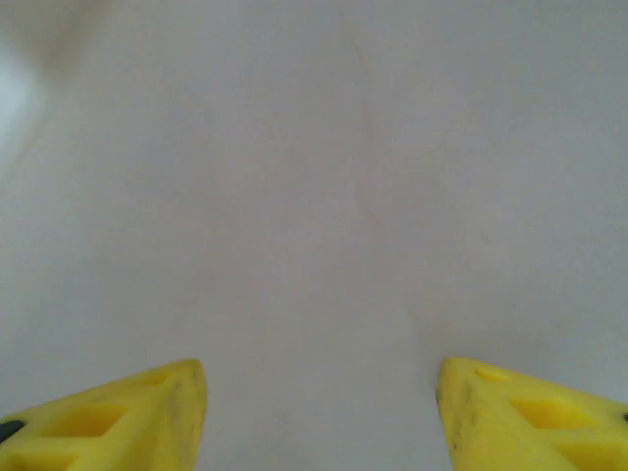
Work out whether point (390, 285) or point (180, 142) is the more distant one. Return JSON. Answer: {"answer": "point (180, 142)"}
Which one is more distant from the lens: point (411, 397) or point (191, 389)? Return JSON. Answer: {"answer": "point (411, 397)"}
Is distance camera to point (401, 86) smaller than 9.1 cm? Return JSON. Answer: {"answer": false}
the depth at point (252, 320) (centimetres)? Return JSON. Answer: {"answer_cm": 23.3}
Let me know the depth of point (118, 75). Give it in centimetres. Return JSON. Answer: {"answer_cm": 33.2}
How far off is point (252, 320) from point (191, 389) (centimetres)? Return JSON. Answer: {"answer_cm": 14.9}
